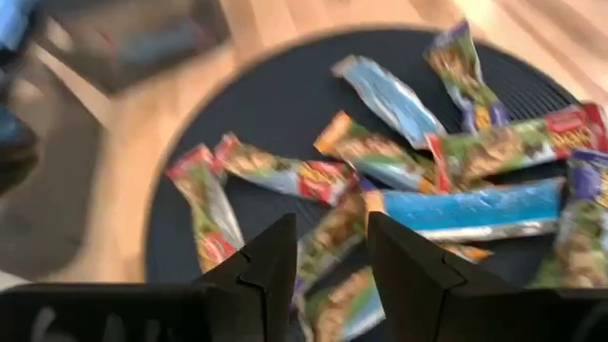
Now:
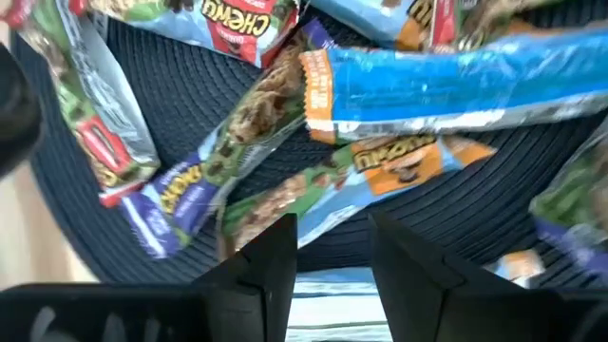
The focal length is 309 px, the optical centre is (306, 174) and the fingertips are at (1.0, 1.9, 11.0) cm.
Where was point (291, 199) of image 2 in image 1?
[358, 287]
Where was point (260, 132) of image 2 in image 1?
[336, 242]
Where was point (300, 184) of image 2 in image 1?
[365, 276]
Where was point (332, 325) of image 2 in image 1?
out of view
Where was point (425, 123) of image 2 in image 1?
[443, 232]
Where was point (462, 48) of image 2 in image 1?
[456, 192]
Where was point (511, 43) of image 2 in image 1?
[484, 190]
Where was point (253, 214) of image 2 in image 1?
[329, 299]
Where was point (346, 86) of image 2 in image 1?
[393, 209]
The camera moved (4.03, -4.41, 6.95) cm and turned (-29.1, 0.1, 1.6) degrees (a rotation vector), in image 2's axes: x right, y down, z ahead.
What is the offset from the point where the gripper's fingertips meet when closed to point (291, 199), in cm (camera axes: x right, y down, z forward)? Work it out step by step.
Same point in image 1: (358, 287)
Lens distortion: small
Without the rotation = (358, 287) rotated by (29.1, -0.1, -1.6) degrees = (356, 124)
Parallax in y = 124 - 199 = -75 px
Pixels from centre = 124 - 174 = -50 px
Depth = (focal length * move down - pixels from centre * move ahead) / parallax = (309 * (-4.41) - (-50) * 6.95) / (-75) = (-1362.69 - (-347.5)) / (-75) = -1015.19 / (-75) = 13.5 cm
Right of the camera = (x - centre x) * depth / focal length = (291 - 306) * 13.5 / 309 = -0.7 cm
Down from the camera = (y - centre y) * depth / focal length = (199 - 174) * 13.5 / 309 = 1.1 cm
From the fingertips = (right, down, depth) - fingertips = (-0.7, 1.1, 13.5) - (1.0, 1.9, 11.0) = (-1.7, -0.8, 2.5) cm
Between the fingers? no
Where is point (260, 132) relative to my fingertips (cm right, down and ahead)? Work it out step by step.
Same point in image 1: (336, 242)
Lens distortion: small
Without the rotation = (336, 242) rotated by (29.1, -0.1, -1.6) degrees = (336, 80)
Parallax in x = 336 - 260 = 76 px
Pixels from centre = 336 - 306 = 30 px
Depth = (focal length * move right - pixels from centre * move ahead) / parallax = (309 * 4.03 - 30 * 6.95) / 76 = (1245.27 - 208.5) / 76 = 1036.77 / 76 = 13.6 cm
Right of the camera = (x - centre x) * depth / focal length = (260 - 306) * 13.6 / 309 = -2.0 cm
Down from the camera = (y - centre y) * depth / focal length = (132 - 174) * 13.6 / 309 = -1.8 cm
From the fingertips = (right, down, depth) - fingertips = (-2.0, -1.8, 13.6) - (1.0, 1.9, 11.0) = (-3.0, -3.7, 2.6) cm
Between the fingers? no
